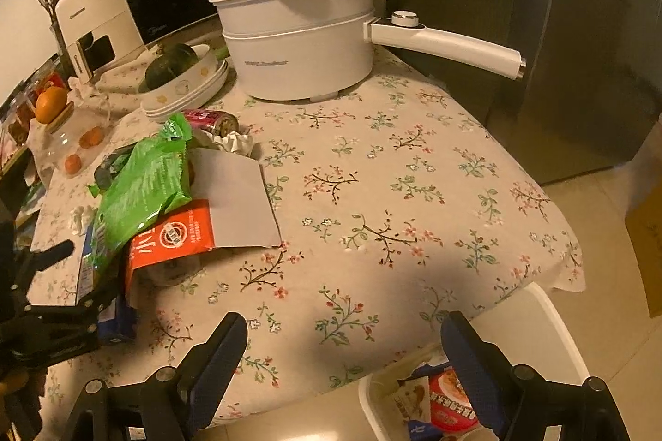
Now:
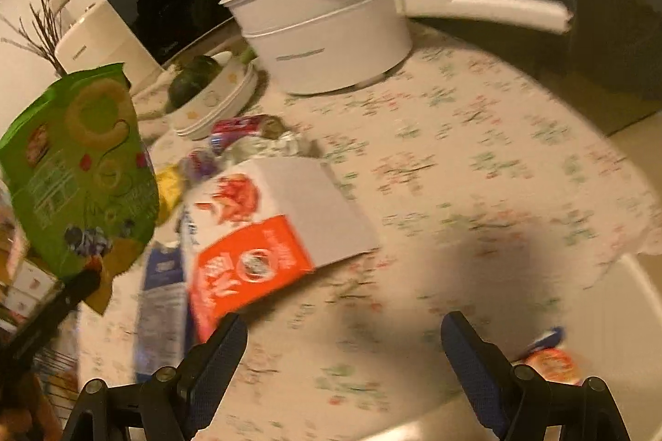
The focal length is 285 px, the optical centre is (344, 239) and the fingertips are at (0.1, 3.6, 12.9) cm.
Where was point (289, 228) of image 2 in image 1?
[208, 211]
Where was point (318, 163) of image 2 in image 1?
[257, 163]
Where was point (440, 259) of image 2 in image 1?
[343, 261]
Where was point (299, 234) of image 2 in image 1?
[213, 217]
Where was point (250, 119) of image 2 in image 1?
[210, 113]
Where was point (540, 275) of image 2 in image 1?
[435, 289]
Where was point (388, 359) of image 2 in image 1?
[282, 340]
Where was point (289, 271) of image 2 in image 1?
[195, 244]
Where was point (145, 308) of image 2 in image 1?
[85, 267]
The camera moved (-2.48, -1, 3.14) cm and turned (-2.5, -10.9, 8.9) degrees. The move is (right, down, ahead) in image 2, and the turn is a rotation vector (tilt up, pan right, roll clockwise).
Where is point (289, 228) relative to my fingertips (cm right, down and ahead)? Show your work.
Same point in image 1: (208, 211)
Lens distortion: too large to triangulate
Estimated depth ≈ 20.0 cm
Right of the camera = (x - centre x) * depth / focal length = (289 - 344) * 20.0 / 285 = -3.9 cm
Down from the camera = (y - centre y) * depth / focal length = (228 - 239) * 20.0 / 285 = -0.8 cm
From the fingertips = (right, down, depth) - fingertips = (-3.9, -0.8, 20.0) - (0.1, 3.6, 12.9) = (-4.0, -4.4, 7.1) cm
Would the fingertips close on that exact spot? no
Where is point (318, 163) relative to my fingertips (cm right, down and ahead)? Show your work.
Same point in image 1: (257, 163)
Lens distortion: too large to triangulate
Estimated depth ≈ 26.5 cm
Right of the camera ≈ -2.5 cm
Down from the camera ≈ -7.3 cm
From the fingertips = (right, down, depth) - fingertips = (-2.5, -7.3, 26.5) - (0.1, 3.6, 12.9) = (-2.6, -10.9, 13.6) cm
Would the fingertips close on that exact spot? no
